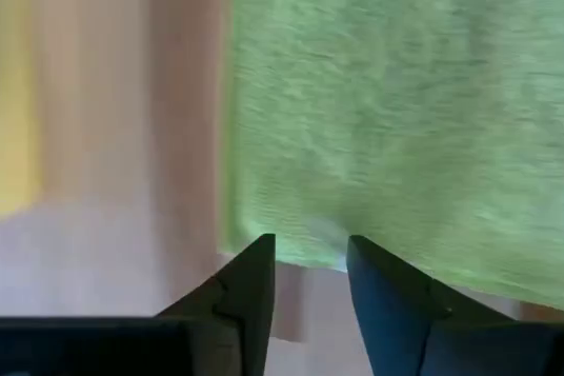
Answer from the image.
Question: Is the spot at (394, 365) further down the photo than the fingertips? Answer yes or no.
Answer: yes

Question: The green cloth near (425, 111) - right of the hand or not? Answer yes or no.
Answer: yes

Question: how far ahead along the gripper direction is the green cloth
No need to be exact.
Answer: 3 centimeters

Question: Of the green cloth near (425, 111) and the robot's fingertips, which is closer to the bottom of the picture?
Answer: the robot's fingertips

